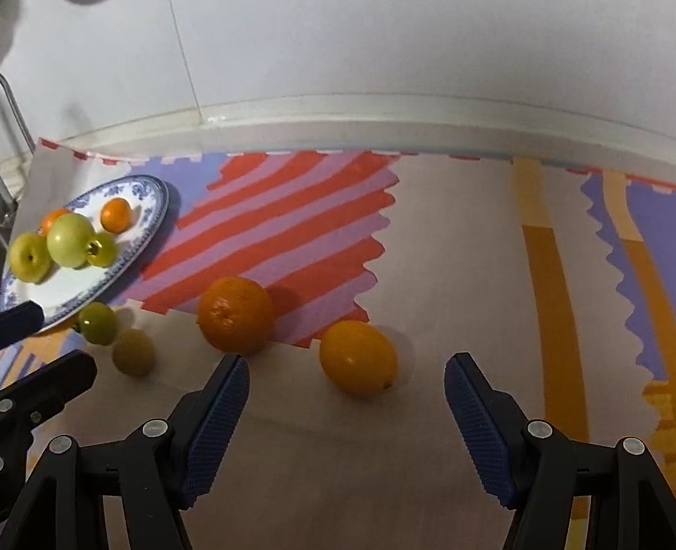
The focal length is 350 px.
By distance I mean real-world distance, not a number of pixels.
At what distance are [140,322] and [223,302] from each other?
89 mm

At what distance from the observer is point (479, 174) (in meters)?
0.266

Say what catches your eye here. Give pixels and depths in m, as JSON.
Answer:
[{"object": "smaller orange", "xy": [358, 356], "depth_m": 0.150}, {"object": "blue-patterned plate", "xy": [144, 234], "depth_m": 0.260}, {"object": "small green fruit", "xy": [98, 323], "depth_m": 0.192}, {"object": "brownish-yellow fruit", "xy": [134, 352], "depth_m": 0.172}, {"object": "colourful patterned mat", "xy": [514, 269], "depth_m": 0.205}]

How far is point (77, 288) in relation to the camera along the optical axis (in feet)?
0.786

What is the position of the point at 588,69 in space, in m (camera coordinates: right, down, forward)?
(0.204, -0.166, 0.198)

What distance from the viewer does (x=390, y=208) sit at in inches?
10.24

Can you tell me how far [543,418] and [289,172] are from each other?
0.276m

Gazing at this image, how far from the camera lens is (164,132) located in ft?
1.137

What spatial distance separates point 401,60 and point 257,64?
0.133 m

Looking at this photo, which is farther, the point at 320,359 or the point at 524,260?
the point at 524,260

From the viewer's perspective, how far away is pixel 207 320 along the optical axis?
6.83 inches

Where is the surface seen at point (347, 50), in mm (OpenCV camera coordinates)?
(7, -187, 253)

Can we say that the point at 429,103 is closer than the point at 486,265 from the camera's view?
No

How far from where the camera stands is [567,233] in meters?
0.219

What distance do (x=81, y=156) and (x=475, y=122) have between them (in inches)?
18.63

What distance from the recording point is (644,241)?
0.200 meters

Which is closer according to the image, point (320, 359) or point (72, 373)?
point (72, 373)

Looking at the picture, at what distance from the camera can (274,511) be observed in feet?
0.421
